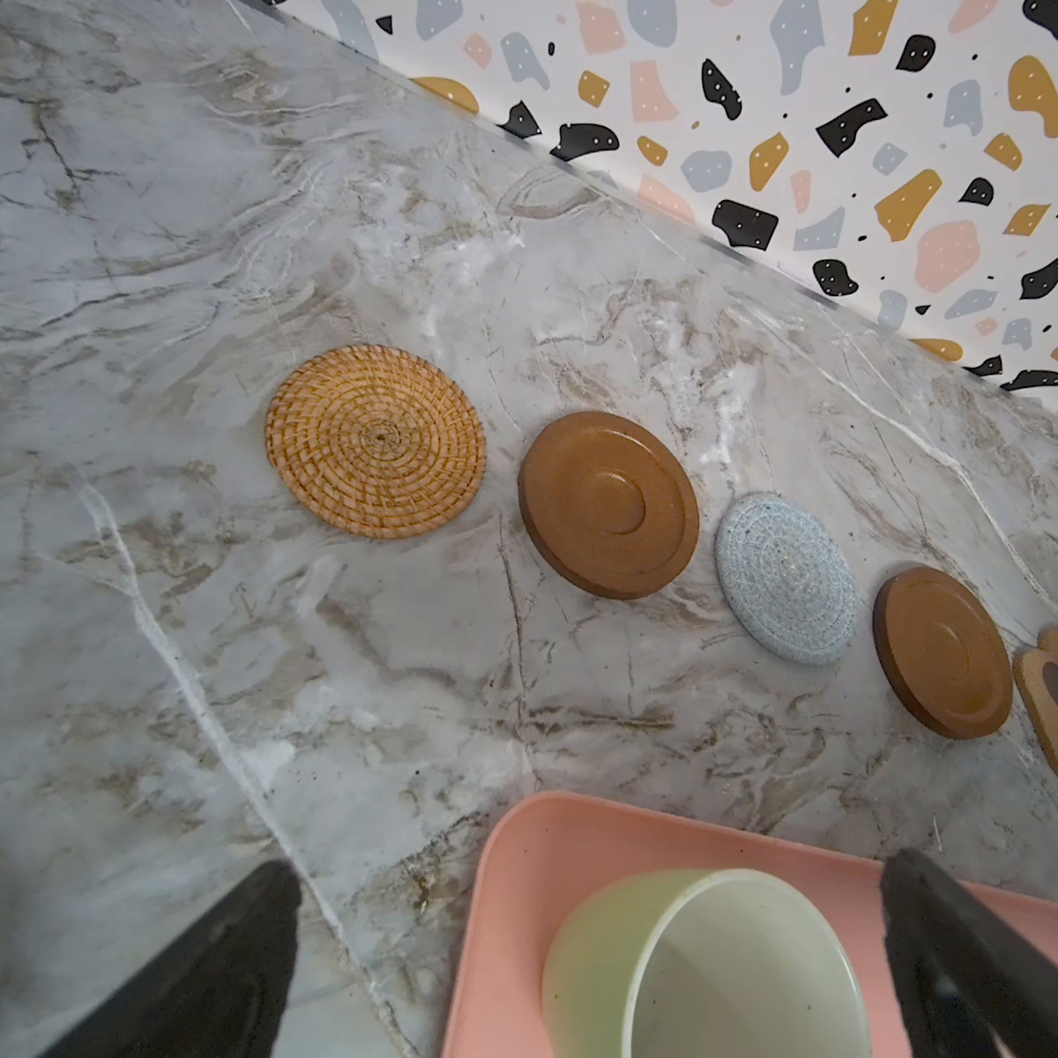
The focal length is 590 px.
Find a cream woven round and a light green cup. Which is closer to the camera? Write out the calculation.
Cream woven round: at (376, 435), depth ≈ 30.5 cm
Light green cup: at (699, 964), depth ≈ 23.6 cm
Comparison: 23.6 < 30.5
Closer: light green cup
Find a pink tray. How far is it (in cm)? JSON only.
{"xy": [570, 843], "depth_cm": 26.7}
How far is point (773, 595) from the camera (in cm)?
36.3
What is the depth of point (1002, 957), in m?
0.069
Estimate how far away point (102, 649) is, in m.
0.233
